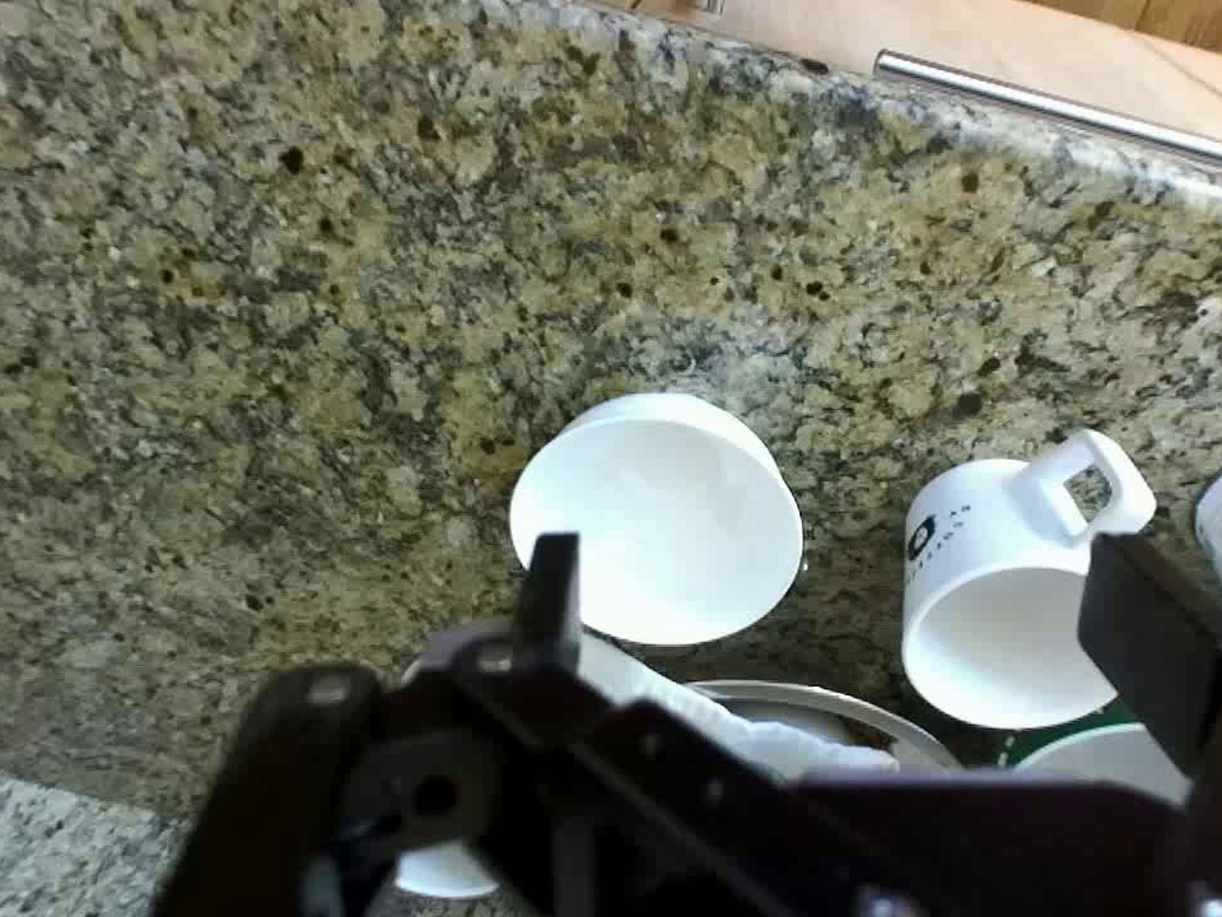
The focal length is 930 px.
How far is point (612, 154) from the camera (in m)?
0.378
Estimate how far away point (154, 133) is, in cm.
39.5
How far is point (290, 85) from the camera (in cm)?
37.7
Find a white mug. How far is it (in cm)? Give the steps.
Pixel: (998, 530)
Opposite edges: (1025, 727), (1031, 461)
Size in the image = √((1031 - 1025)² + (727 - 461)²) = 266 px
Actual size ≈ 11.6 cm
Distance = focal length · actual size / size in the image = 930 · 11.6 / 266 = 40.6 cm
